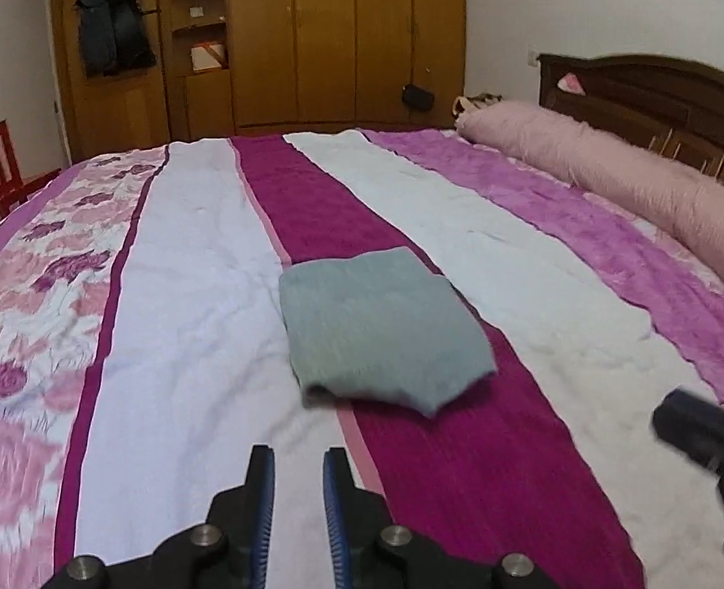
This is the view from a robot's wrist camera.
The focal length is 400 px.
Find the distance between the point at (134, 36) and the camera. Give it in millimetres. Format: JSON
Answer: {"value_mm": 2111}
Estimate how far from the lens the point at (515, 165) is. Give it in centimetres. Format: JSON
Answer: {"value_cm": 112.5}
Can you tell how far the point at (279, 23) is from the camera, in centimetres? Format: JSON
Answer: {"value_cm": 209.5}
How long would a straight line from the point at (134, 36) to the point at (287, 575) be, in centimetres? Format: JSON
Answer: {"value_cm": 322.2}
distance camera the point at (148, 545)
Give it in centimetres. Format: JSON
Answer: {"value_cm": 17.9}
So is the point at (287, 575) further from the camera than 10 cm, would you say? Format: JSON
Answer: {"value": true}
